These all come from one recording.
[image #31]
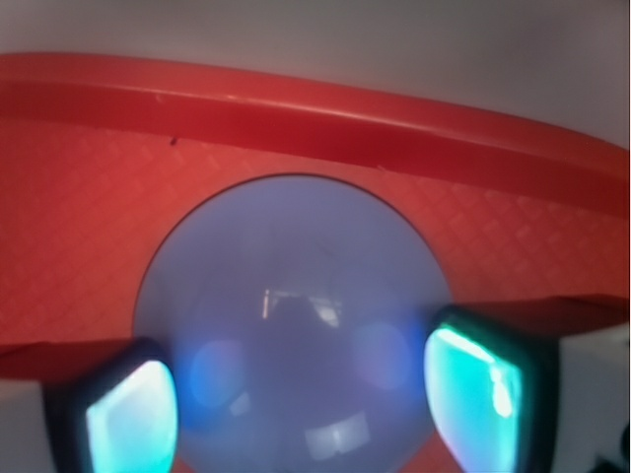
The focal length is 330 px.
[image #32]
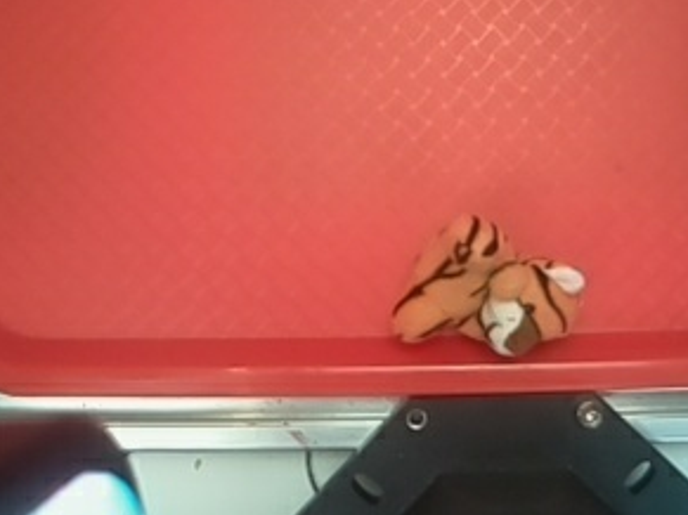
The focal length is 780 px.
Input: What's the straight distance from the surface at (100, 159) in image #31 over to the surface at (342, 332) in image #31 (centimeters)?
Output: My estimate is 9.3 centimeters.
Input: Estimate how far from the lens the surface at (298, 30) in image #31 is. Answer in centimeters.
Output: Maybe 8.4 centimeters.
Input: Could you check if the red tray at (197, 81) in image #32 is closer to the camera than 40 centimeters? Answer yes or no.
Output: Yes
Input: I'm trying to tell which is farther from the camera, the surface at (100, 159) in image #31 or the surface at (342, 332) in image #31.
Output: It's the surface at (100, 159) in image #31.
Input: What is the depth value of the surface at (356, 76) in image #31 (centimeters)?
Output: I'd estimate 9.1 centimeters.
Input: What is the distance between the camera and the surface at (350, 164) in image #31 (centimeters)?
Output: The depth is 10.6 centimeters.
